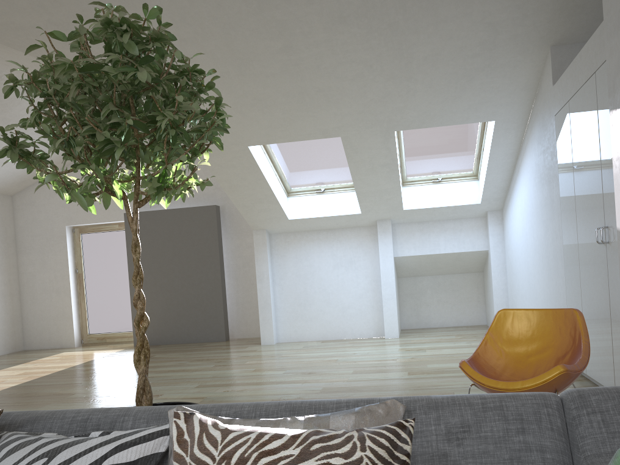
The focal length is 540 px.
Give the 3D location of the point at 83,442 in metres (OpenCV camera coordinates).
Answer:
(-0.57, 0.53, 1.38)

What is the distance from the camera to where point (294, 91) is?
210 inches

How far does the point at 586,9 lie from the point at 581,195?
1.54 meters

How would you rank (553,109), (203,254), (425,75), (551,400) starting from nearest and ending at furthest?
(551,400) < (553,109) < (425,75) < (203,254)

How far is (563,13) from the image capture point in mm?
4403

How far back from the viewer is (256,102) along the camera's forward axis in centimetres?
551

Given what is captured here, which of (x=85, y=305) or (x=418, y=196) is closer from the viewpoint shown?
(x=418, y=196)

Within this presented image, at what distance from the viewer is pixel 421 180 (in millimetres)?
7496

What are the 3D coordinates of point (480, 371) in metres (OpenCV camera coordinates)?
(1.00, 0.81, 3.06)

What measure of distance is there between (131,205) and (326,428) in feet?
29.6

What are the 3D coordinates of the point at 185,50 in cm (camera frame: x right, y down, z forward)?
(-107, -156, 491)

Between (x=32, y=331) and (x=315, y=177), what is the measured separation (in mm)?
6129

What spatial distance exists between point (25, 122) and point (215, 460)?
1.58 m

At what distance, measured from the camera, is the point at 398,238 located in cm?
790

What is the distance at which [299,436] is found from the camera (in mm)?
1121

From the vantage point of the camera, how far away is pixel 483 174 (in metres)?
6.90

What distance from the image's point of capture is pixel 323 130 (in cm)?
590

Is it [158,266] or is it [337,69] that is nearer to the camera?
[337,69]

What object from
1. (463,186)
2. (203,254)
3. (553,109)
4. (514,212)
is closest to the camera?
(553,109)

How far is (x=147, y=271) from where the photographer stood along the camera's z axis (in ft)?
30.2

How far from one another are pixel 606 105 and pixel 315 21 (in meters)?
2.35

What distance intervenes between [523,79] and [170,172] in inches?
167

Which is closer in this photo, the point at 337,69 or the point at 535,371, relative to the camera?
the point at 535,371
